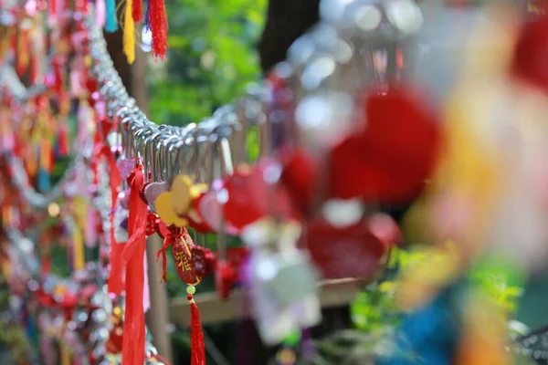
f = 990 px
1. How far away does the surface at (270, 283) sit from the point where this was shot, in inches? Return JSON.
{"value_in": 35.3}
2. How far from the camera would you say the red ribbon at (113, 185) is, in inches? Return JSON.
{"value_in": 62.0}
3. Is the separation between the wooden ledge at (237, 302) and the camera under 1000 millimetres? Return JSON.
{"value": false}
